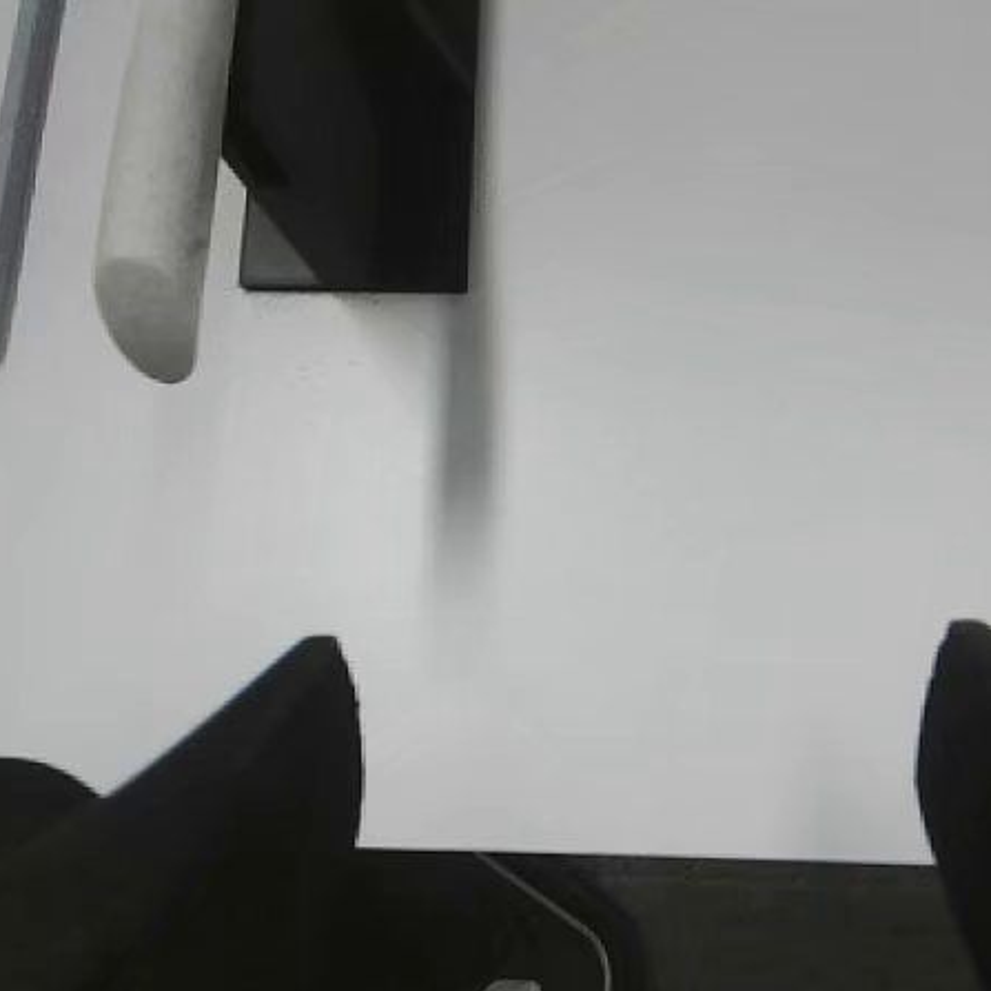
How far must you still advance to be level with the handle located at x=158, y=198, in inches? 5.3
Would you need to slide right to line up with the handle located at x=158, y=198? No
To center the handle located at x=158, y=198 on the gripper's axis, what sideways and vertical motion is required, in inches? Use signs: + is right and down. -3.9, -1.3
